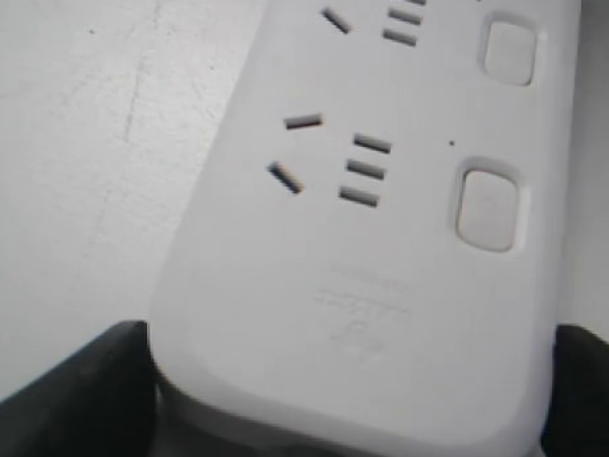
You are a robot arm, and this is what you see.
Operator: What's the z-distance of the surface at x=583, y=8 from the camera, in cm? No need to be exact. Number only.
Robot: 18
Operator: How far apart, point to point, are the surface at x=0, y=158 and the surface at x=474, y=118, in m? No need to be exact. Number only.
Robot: 0.10
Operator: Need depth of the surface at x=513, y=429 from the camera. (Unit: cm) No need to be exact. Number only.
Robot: 10
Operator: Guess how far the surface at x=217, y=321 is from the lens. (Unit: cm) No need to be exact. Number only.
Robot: 10
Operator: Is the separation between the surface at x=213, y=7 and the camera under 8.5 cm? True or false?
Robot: false
